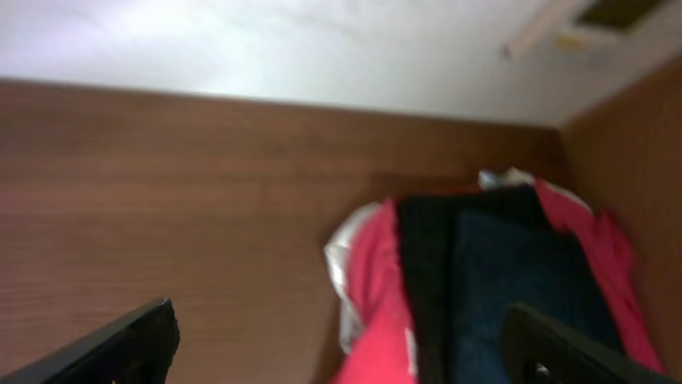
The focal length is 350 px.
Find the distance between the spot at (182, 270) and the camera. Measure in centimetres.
The distance from the camera to the spot at (182, 270) is 34.1 centimeters.

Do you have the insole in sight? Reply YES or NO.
NO

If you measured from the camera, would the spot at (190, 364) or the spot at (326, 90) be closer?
Depth-wise, of the spot at (190, 364) and the spot at (326, 90), the nearer is the spot at (190, 364).

